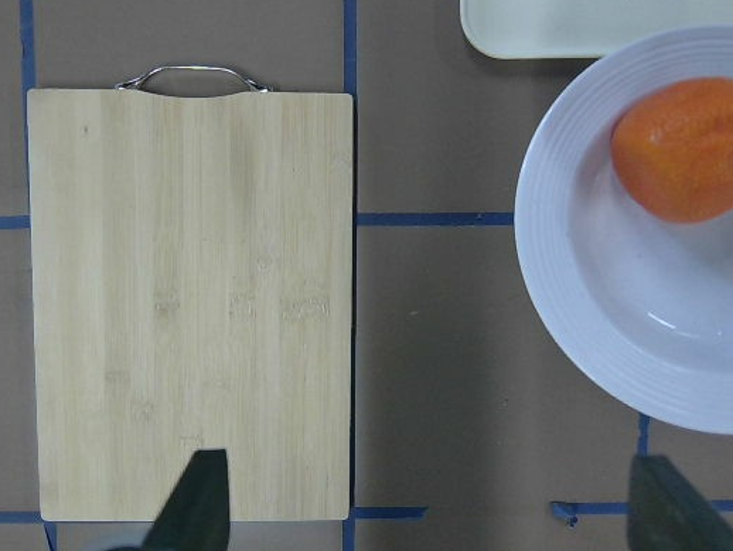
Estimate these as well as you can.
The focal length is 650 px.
**Along the viewing direction, how far away is the white round plate at [578, 298] in m?**
0.452 m.

**Along the viewing direction, how far away is the bamboo cutting board at [194, 298] in m?**
0.510 m.

**Along the viewing direction, how far away is the spot at pixel [394, 483] in m?**
0.548 m.

**Along the viewing direction, how far away is the spot at pixel [200, 105] in m?**
0.492 m.

**Along the viewing direction, how far away is the spot at pixel [95, 303] in m?**
0.509 m.

